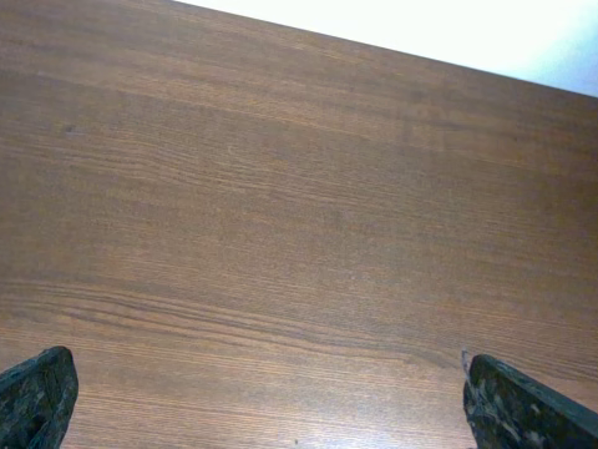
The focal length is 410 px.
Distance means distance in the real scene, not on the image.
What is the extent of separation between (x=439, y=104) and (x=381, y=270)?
26.0 cm

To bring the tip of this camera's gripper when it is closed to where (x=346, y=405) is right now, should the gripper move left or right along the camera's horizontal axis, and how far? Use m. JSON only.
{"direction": "right", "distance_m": 0.057}

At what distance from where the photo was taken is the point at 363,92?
0.555 metres

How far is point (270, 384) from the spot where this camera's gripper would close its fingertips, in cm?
35.9

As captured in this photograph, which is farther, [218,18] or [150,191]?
[218,18]

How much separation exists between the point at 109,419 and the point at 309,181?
13.21 inches

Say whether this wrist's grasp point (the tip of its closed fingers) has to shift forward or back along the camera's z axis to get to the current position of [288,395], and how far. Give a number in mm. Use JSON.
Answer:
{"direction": "forward", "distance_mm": 333}

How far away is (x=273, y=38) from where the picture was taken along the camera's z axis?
1.788 feet

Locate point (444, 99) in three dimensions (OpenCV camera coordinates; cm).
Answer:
(20.5, -17.8, 58.5)

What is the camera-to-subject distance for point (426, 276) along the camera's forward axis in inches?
19.82

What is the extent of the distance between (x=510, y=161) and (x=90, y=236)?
0.554 meters

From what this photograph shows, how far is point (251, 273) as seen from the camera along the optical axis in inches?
17.83

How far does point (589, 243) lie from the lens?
576 mm

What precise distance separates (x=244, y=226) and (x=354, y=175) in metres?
0.156

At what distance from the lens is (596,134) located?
0.636 meters

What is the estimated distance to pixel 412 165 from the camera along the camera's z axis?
0.543 m

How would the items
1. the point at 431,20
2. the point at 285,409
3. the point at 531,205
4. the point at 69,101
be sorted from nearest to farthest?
the point at 285,409
the point at 69,101
the point at 431,20
the point at 531,205

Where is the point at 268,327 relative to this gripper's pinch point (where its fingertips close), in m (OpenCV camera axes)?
(-0.028, 0.078, 0.347)

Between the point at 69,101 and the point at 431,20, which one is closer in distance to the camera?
the point at 69,101

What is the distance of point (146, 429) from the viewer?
1.271 ft

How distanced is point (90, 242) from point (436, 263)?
40.5 cm

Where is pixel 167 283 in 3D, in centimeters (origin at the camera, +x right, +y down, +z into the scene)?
(-14.2, 6.4, 42.8)

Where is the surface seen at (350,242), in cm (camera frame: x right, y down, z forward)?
(6.1, 2.2, 49.1)

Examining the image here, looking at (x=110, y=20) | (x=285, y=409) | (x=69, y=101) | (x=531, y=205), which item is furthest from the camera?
(x=531, y=205)

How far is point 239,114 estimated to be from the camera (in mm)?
503

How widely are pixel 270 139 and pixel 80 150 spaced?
22.3 cm
